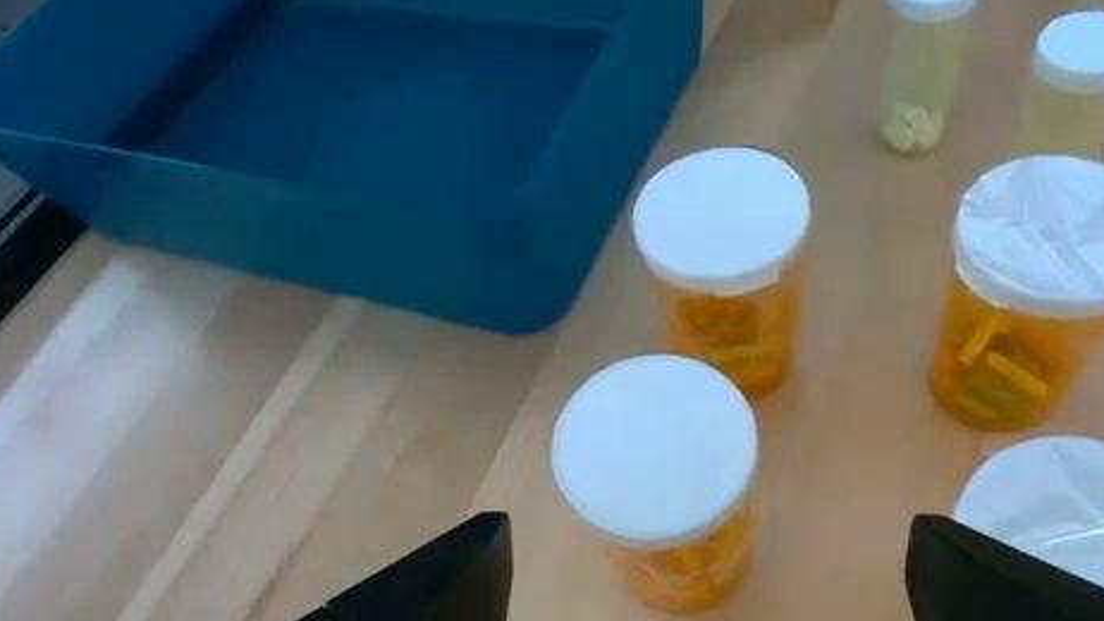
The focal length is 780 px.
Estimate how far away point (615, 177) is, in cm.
27.7
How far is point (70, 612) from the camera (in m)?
0.247
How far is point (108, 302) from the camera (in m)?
0.319
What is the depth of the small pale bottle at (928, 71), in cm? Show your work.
Real size ≈ 2.5 cm
Opposite edges: (884, 68), (960, 74)
Size in the image = sqrt((960 - 884)^2 + (74 - 68)^2) = 76 px
Distance = focal length * real size / size in the image = 780 * 2.5 / 76 = 25.7 cm
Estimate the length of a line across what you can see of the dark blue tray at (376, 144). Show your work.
Real size ≈ 24.2 cm
Opposite edges: (3, 162), (641, 162)
Size in the image = 641 - 3 = 638 px
